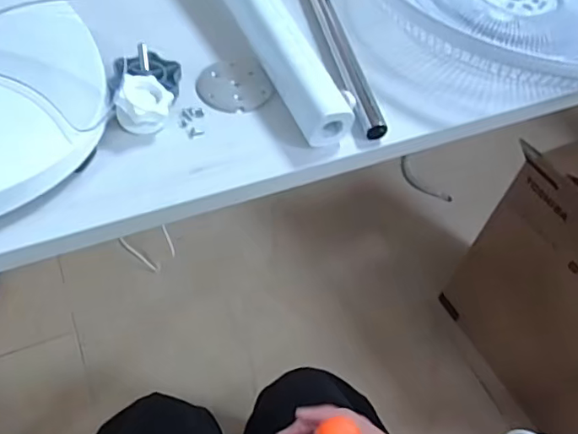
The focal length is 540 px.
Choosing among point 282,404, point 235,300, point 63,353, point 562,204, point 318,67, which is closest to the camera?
point 318,67

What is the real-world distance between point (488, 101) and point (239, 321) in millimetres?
805

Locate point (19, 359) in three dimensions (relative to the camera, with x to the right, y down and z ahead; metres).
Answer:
(-0.564, 0.298, 1.093)

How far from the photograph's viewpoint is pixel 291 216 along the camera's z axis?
4.309 feet

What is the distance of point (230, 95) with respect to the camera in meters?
0.582

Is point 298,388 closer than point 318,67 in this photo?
No

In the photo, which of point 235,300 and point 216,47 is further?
point 235,300

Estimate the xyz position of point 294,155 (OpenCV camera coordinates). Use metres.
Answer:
(0.005, -0.062, 0.547)

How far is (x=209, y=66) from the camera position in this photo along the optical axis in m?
0.602

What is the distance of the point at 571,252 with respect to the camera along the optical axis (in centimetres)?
92.3

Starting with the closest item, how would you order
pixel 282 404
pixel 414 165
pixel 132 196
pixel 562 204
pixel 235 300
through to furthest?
1. pixel 132 196
2. pixel 282 404
3. pixel 562 204
4. pixel 235 300
5. pixel 414 165

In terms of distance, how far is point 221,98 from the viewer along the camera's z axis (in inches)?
22.71

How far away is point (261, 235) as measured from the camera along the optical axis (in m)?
1.289

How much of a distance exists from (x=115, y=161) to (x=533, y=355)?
0.930 m

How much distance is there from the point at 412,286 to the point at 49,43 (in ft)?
3.262

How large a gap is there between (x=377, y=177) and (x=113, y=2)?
830mm

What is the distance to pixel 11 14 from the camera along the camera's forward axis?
1.826 ft

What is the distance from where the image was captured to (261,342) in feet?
4.078

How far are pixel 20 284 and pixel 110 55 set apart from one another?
803 millimetres

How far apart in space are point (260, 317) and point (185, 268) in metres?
0.210

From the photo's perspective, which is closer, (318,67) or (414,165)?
(318,67)

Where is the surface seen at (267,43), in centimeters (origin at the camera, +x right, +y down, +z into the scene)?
(-2.4, -18.4, 57.3)

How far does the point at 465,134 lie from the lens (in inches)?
22.96
